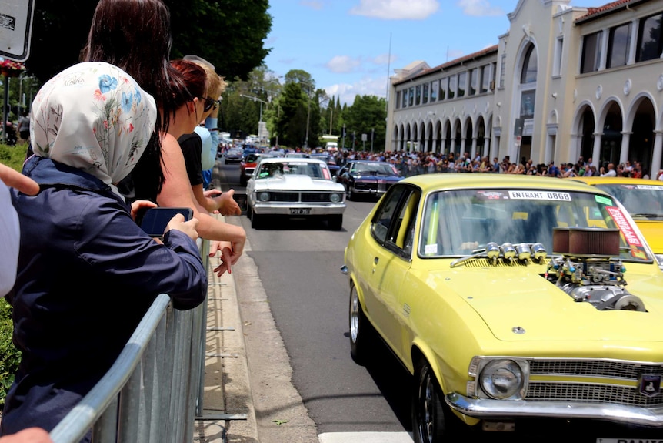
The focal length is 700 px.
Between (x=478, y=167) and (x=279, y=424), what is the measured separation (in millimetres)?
33227

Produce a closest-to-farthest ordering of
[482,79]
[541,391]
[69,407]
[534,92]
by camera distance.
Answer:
1. [69,407]
2. [541,391]
3. [534,92]
4. [482,79]

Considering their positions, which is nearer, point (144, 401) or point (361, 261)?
point (144, 401)

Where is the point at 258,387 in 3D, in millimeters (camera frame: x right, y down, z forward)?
(-579, 1324, 5594)

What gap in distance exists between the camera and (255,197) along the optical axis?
51.9 feet

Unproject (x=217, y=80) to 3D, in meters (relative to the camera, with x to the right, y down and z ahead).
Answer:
(-0.63, -0.78, 3.88)

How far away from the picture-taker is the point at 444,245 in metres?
4.79

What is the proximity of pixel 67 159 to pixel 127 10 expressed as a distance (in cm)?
113

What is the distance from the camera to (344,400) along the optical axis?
5270mm

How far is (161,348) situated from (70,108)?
78 cm

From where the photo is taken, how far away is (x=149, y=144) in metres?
2.54

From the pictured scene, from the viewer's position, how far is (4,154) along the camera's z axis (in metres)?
10.2

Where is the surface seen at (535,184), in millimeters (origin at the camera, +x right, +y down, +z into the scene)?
(1520, -275, 5223)

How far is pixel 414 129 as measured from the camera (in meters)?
64.7

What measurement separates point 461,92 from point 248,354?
47958 mm

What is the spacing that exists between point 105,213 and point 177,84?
1.28 metres

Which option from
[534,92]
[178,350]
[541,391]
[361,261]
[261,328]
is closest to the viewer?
[178,350]

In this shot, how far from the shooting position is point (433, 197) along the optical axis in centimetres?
507

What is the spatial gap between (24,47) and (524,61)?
40.5 metres

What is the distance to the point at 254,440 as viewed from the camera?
4.30 m

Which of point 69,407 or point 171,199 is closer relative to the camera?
point 69,407

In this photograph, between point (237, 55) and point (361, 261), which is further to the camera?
point (237, 55)

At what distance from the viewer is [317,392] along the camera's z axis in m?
5.47
